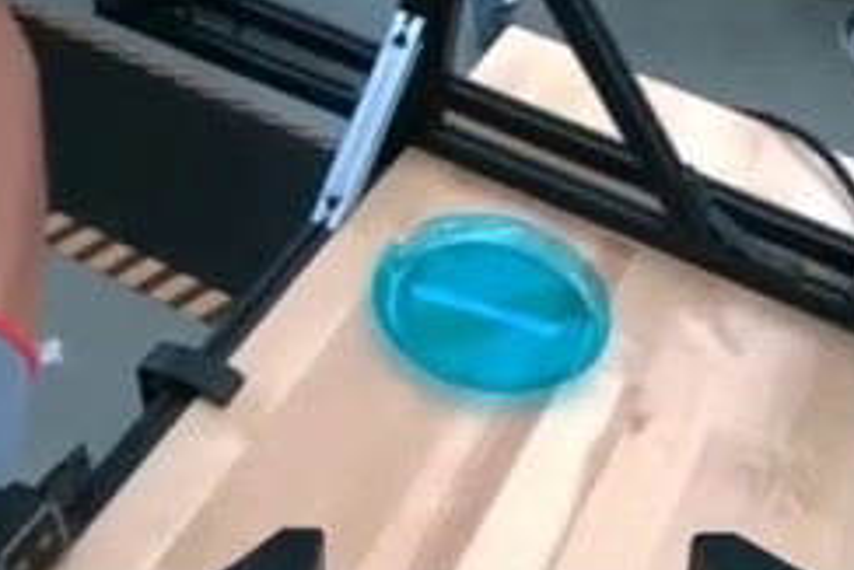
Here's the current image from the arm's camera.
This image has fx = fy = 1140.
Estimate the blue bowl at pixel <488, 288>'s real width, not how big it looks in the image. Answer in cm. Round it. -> 15
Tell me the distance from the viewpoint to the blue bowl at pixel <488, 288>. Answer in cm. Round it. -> 76
